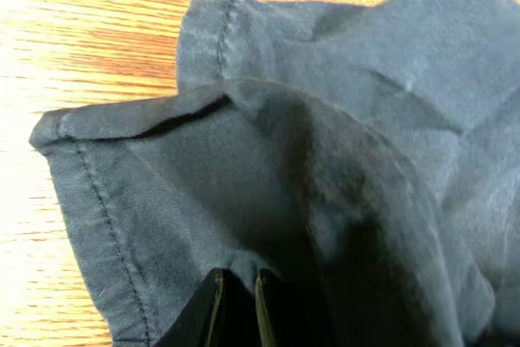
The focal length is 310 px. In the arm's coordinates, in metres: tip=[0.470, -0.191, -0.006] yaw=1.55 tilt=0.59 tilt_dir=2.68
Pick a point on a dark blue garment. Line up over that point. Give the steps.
Dark blue garment: pixel (337, 165)
Going straight down, the gripper lands at: (240, 284)
Gap right in the picture ≈ 0.033 m
Gap up in the picture ≈ 0.038 m
Picture right, in the arm's axes = (cos(yaw), sin(yaw)) = (cos(1.55), sin(1.55)) = (0.021, 1.000)
Picture up, in the arm's axes = (-sin(yaw), cos(yaw)) = (-1.000, 0.021)
Move = gap right × picture right + gap up × picture up = 0.033 × (0.021, 1.000) + 0.038 × (-1.000, 0.021) = (-0.037, 0.034) m
Goal = tip + move = (0.470, -0.191) + (-0.037, 0.034) = (0.433, -0.157) m
Distance to move = √((-0.037)² + 0.034²) = 0.050 m
Lined up before the move (within 0.02 m)? 0.050 ≥ 0.02, so no
